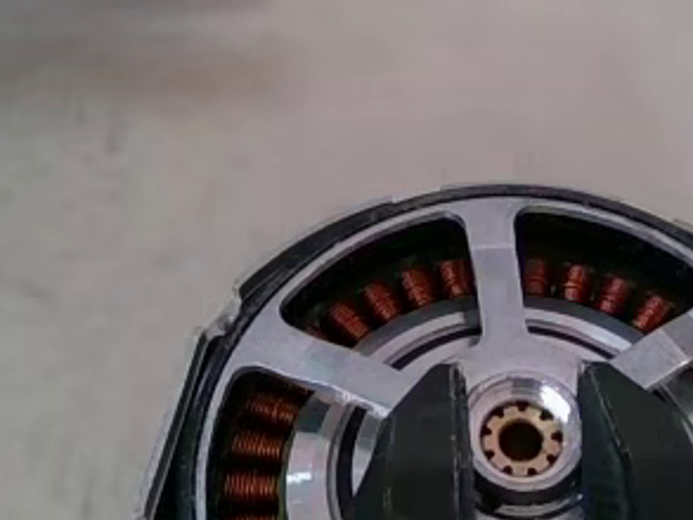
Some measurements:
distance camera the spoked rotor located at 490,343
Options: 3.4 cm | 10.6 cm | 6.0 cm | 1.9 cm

10.6 cm

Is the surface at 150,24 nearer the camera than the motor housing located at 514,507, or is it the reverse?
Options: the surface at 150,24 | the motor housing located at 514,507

the motor housing located at 514,507

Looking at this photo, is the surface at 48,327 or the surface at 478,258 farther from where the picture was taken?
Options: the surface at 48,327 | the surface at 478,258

the surface at 48,327

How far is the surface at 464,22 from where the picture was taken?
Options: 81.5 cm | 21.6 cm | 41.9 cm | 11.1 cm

21.6 cm

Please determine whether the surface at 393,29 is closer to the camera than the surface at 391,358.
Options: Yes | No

No

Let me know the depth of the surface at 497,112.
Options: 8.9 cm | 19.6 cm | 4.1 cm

19.6 cm

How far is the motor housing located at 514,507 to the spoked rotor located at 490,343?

1.8 cm

